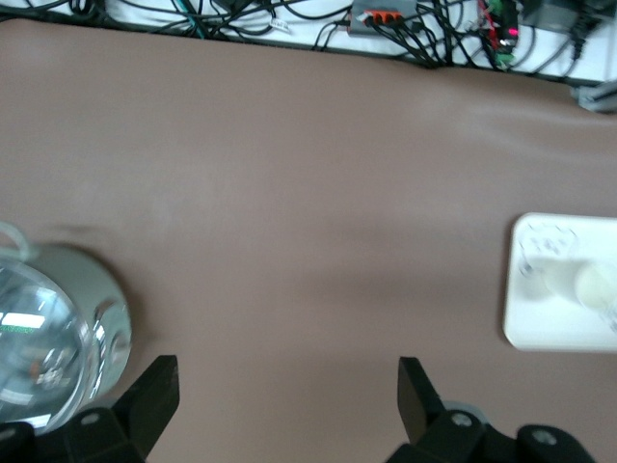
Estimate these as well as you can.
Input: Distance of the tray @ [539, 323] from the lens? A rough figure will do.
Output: 62 cm
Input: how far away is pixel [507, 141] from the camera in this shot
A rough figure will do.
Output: 61 cm
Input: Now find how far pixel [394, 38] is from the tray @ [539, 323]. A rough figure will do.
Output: 52 cm
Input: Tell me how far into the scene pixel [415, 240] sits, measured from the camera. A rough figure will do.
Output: 60 cm
